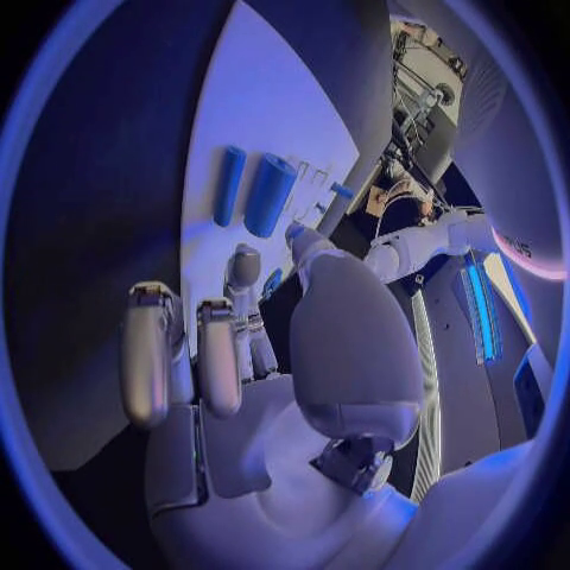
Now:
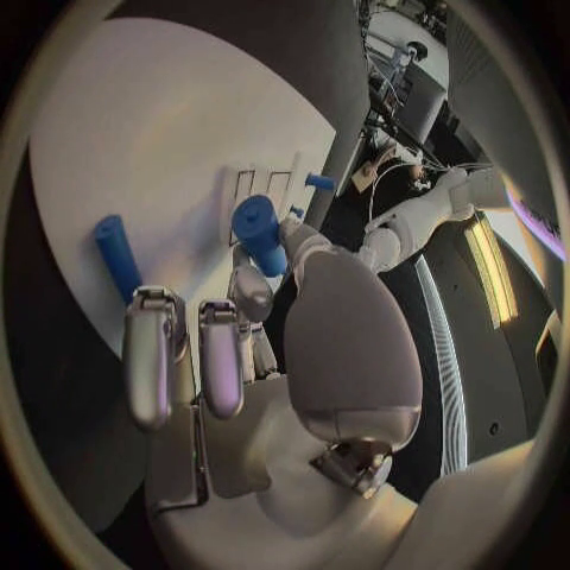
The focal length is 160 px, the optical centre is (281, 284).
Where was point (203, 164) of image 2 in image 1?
[282, 145]
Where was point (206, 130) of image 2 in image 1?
[290, 125]
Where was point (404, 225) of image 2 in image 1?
[405, 246]
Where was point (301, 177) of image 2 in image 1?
[329, 182]
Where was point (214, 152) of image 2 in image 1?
[289, 141]
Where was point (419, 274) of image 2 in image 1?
[414, 307]
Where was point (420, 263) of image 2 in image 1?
[417, 297]
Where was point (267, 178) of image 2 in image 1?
[313, 172]
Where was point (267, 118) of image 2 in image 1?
[320, 131]
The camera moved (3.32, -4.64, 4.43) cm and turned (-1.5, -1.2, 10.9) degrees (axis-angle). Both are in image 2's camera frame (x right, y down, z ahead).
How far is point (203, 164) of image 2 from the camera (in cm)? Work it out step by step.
Same point in image 1: (282, 145)
Lens distortion: too large to triangulate
Depth by eye ~ 8.5 cm
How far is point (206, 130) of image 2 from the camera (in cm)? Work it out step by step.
Same point in image 1: (290, 125)
Lens distortion: too large to triangulate
Depth by eye ~ 7.3 cm
